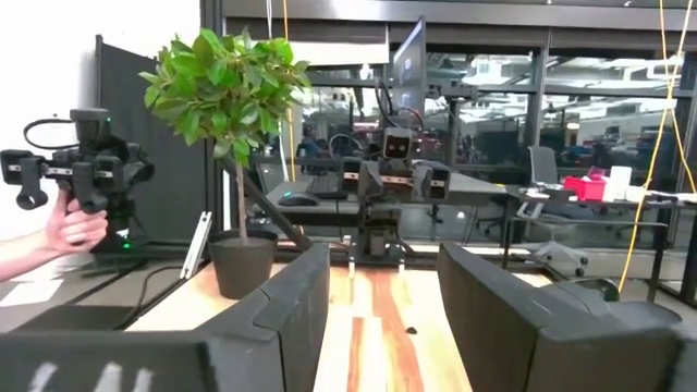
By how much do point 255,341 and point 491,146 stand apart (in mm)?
4006

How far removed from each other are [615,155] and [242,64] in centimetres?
434.5

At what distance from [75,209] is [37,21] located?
2530 mm

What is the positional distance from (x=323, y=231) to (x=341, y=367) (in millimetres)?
725

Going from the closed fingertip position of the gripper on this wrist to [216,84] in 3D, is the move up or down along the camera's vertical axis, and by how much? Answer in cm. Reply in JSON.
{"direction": "up", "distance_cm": 17.0}

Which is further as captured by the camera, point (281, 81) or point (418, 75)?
point (418, 75)

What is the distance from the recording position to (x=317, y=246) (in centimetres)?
10.0

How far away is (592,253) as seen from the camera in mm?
3664

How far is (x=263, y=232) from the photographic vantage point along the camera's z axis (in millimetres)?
679

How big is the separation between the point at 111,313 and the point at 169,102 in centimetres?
33.1

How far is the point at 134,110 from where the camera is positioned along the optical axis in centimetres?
274.0

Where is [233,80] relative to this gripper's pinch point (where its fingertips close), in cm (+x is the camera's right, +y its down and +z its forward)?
(-18.0, -17.9, 37.4)

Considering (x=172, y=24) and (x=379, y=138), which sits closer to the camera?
(x=379, y=138)

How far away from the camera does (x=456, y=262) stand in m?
0.09

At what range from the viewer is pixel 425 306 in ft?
1.98

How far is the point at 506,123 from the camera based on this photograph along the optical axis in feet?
12.19

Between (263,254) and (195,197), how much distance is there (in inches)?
12.95

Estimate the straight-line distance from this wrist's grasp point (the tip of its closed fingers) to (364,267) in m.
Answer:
0.68

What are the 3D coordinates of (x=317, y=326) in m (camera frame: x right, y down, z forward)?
(-0.009, 0.031, 0.084)

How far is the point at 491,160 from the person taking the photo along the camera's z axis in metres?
3.75

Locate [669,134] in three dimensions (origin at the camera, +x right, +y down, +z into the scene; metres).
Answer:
(3.150, -0.624, 3.515)

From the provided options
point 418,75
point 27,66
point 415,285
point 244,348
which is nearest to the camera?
point 244,348

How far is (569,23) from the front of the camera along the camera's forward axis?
3.40 metres

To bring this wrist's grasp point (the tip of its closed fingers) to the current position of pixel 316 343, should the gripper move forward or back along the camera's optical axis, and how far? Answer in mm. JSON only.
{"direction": "back", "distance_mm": 26}

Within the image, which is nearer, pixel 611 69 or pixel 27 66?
pixel 27 66

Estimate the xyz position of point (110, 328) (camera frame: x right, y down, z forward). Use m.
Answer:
(-0.346, 0.186, 0.491)

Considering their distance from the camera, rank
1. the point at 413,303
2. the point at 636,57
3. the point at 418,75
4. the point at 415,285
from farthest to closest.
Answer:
1. the point at 636,57
2. the point at 418,75
3. the point at 415,285
4. the point at 413,303
